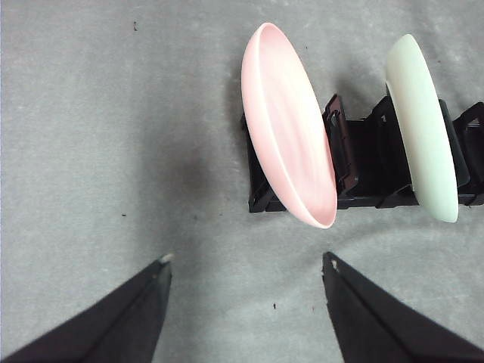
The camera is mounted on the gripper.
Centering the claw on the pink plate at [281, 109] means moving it 34 mm right and 17 mm up.
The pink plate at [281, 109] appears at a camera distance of 353 mm.
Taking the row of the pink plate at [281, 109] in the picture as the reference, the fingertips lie below it.
